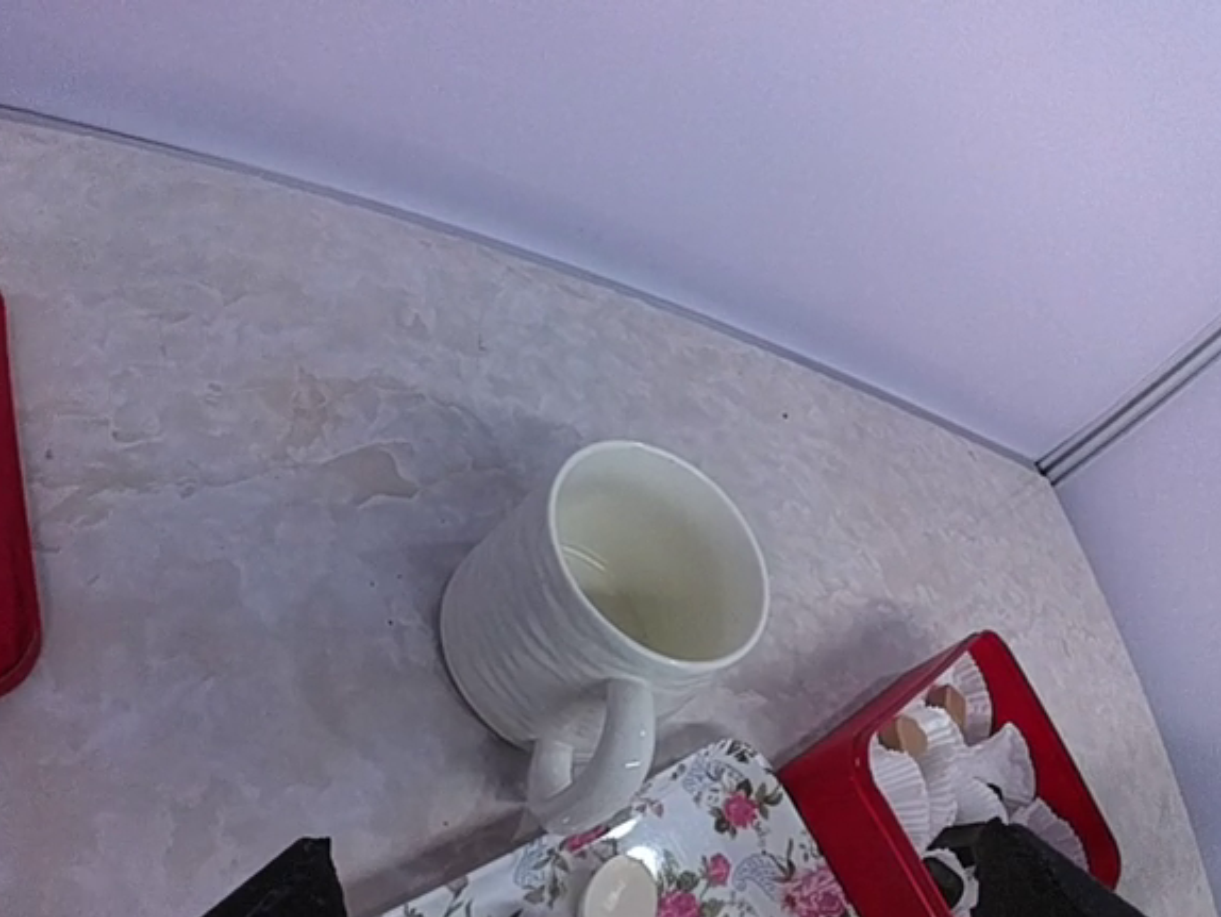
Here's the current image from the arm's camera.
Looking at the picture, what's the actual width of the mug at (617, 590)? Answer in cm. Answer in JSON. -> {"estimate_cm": 8.5}
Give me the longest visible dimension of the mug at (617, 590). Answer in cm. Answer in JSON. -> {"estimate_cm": 12.2}
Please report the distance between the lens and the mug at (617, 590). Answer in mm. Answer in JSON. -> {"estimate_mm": 311}
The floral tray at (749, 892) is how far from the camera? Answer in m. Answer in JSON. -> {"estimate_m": 0.286}
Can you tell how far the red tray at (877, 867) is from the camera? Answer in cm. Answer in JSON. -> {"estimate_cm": 28.2}
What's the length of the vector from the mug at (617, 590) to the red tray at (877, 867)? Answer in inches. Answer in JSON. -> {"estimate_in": 6.4}
